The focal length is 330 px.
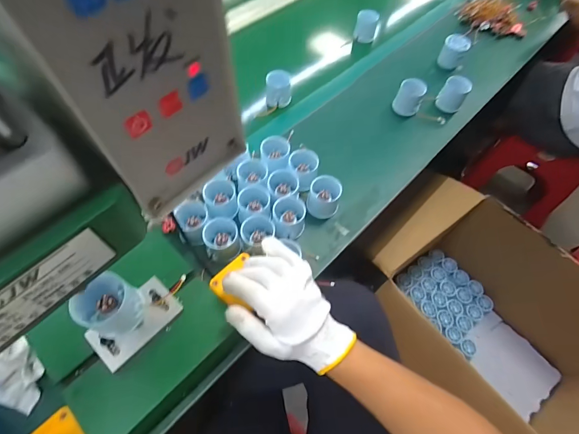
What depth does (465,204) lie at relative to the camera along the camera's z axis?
0.98 meters

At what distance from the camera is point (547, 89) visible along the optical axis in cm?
101.9

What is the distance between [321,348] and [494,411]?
1.594 feet

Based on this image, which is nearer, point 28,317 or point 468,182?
point 28,317

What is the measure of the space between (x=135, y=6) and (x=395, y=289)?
75.0 centimetres

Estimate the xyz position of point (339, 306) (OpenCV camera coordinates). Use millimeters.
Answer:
(75, 134, 491)

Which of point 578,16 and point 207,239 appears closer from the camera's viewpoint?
point 207,239

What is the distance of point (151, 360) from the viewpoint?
38.5 cm

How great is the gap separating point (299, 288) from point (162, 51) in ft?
0.98

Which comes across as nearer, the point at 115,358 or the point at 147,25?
the point at 147,25

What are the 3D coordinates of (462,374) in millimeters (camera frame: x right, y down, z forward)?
(350, 319, 664)

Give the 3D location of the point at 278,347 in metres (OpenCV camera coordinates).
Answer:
(-0.013, 0.151, 0.377)

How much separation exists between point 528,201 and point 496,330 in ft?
2.48

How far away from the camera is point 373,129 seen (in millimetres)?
791

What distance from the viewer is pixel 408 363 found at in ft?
2.29

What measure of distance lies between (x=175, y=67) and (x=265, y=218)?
35.8cm

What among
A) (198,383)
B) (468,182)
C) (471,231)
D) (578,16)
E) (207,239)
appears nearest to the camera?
(198,383)

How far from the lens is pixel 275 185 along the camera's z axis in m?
0.56

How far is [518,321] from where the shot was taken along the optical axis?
113.0 cm

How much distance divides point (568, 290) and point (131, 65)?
1177mm

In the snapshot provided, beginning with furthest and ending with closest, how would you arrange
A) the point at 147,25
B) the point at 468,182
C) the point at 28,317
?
the point at 468,182
the point at 28,317
the point at 147,25

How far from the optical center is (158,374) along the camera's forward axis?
0.38 meters

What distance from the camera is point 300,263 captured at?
0.42 metres
